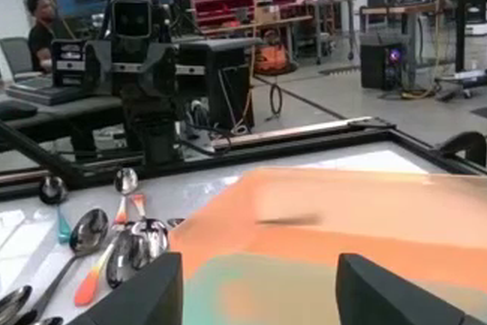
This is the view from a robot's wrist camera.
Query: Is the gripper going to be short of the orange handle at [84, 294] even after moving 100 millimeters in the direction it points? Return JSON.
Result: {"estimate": true}
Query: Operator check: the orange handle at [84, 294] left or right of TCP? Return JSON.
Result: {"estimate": "left"}
